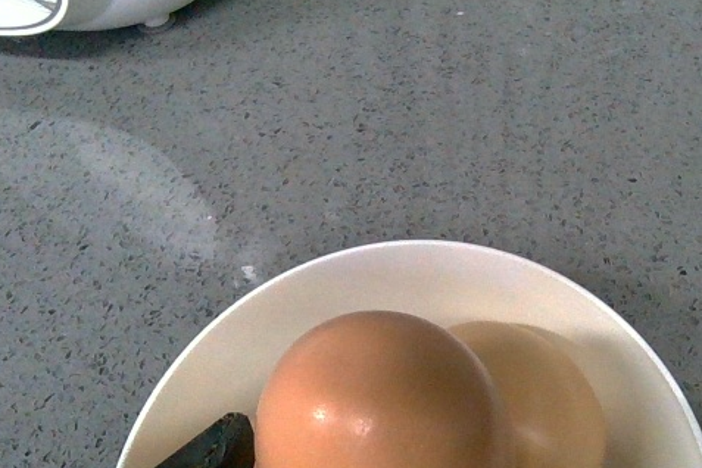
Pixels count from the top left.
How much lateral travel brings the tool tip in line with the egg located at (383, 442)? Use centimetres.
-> Left: 1.5 cm
